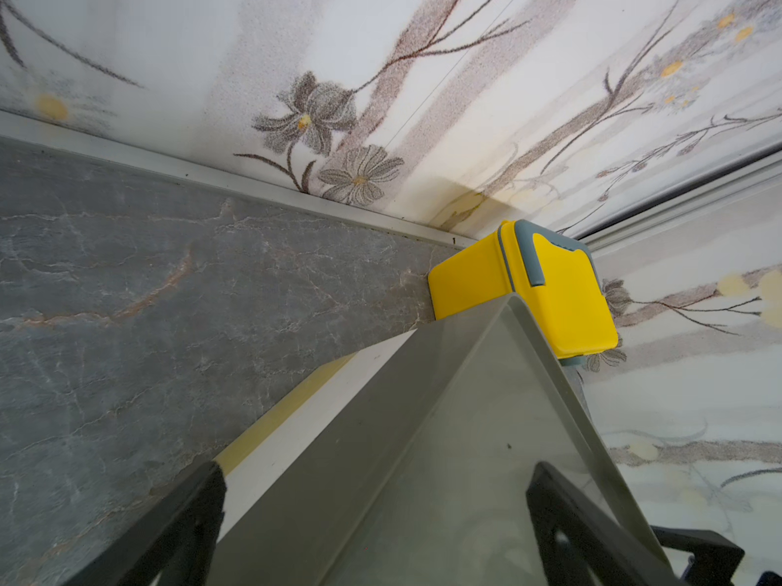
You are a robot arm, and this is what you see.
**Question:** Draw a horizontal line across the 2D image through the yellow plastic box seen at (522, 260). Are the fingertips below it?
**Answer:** Yes.

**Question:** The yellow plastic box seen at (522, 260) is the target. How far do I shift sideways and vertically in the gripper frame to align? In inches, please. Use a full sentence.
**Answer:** In the gripper's own frame, pointing the fingers straight at the yellow plastic box seen at (522, 260) calls for a shift of 7 inches to the right and 2 inches down.

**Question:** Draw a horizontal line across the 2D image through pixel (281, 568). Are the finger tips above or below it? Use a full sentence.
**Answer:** In the 2D image, the finger tips are above pixel (281, 568).

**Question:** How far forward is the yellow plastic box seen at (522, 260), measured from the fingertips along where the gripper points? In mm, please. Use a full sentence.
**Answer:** Along where the gripper points, the separation between its tips and the yellow plastic box seen at (522, 260) is 281 millimeters.

